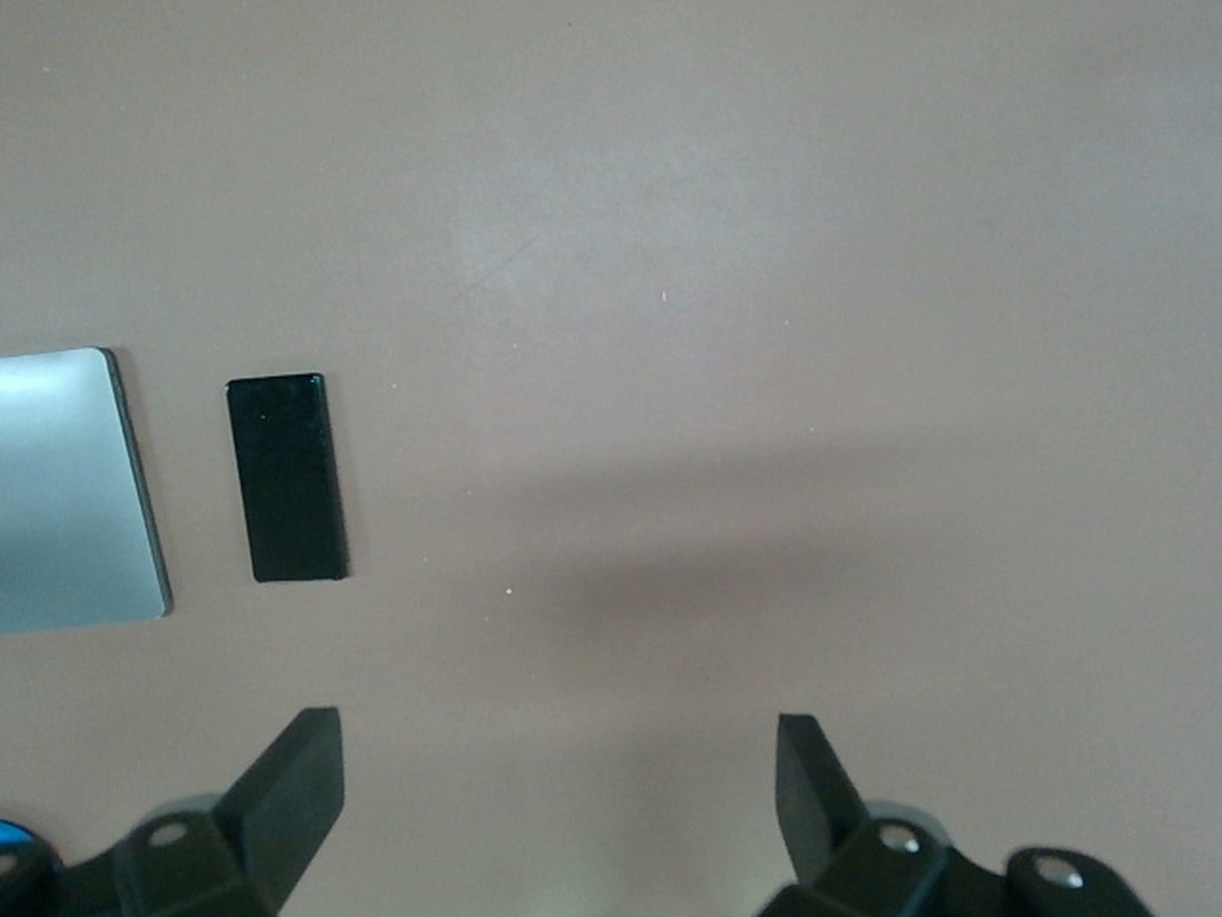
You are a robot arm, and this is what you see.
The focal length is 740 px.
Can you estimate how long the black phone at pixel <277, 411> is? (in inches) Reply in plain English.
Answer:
Lengthwise, the black phone at pixel <277, 411> comes in at around 6.1 inches.
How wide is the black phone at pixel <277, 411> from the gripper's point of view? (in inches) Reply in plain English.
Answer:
Side to side, the width of the black phone at pixel <277, 411> is about 2.9 inches.
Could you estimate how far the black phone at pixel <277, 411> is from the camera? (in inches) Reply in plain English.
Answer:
Along the camera's viewing axis, the black phone at pixel <277, 411> is 21.4 inches out.
